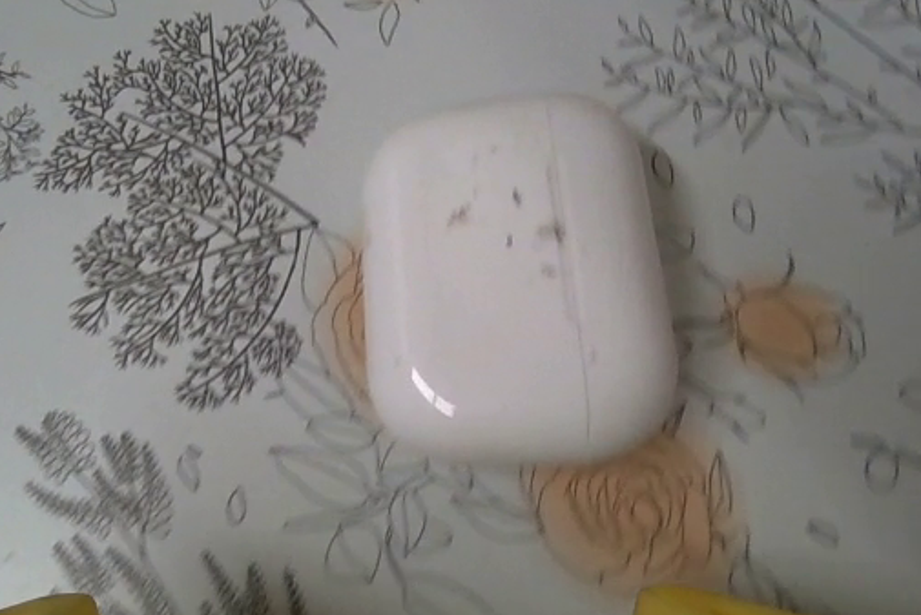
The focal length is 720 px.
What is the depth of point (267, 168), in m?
0.136
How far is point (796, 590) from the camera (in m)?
0.101
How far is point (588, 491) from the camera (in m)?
0.110
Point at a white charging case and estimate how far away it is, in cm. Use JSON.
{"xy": [522, 272], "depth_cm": 10.0}
